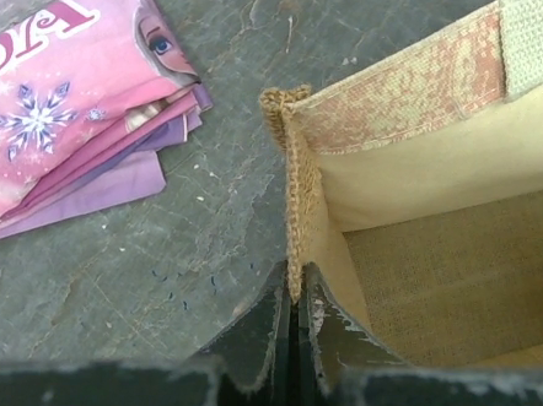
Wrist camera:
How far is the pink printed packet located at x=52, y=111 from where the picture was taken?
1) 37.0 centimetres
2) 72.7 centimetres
1

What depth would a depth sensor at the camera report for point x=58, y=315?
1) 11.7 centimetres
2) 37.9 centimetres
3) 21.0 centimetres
2

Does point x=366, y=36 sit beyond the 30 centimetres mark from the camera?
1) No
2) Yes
2

